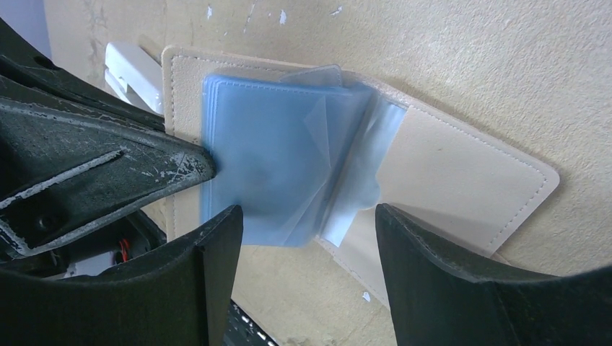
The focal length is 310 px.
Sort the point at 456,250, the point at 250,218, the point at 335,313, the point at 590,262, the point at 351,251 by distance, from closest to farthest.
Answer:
1. the point at 456,250
2. the point at 590,262
3. the point at 250,218
4. the point at 351,251
5. the point at 335,313

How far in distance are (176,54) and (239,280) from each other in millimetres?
203

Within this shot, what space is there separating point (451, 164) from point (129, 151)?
0.423 feet

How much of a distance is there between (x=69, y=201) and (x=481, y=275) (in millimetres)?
150

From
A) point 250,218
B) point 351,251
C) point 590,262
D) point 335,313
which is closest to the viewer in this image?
point 590,262

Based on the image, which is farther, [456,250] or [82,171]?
[82,171]

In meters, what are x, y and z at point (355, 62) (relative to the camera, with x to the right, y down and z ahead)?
(0.021, -0.056, 0.152)

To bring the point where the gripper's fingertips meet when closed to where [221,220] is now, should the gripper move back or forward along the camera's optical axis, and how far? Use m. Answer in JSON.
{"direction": "back", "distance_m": 0.031}

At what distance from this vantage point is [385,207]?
0.450ft

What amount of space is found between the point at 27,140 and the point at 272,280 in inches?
6.63

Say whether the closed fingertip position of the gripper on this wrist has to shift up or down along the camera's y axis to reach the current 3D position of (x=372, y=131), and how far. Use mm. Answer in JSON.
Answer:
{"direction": "up", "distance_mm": 37}

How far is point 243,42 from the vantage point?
0.651 feet

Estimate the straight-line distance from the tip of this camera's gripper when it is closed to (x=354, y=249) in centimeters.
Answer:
4.2

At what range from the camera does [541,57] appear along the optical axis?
4.18 inches

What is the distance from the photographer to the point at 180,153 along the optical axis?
0.403ft

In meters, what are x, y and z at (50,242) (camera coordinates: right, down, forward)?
(-0.107, 0.026, 0.127)

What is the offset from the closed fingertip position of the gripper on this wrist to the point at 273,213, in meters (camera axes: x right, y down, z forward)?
(-0.017, 0.002, 0.003)

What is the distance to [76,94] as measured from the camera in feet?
0.401

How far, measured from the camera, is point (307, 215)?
0.160 meters

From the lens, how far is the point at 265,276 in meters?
0.238

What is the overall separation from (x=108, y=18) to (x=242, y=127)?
30.2 cm

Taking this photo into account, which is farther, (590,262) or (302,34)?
(302,34)

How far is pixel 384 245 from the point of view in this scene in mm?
132

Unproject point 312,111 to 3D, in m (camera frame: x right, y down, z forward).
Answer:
(0.000, -0.027, 0.127)

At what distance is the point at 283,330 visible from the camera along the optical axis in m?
0.239

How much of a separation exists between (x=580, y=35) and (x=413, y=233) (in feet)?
0.271

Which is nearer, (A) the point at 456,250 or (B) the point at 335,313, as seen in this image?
(A) the point at 456,250
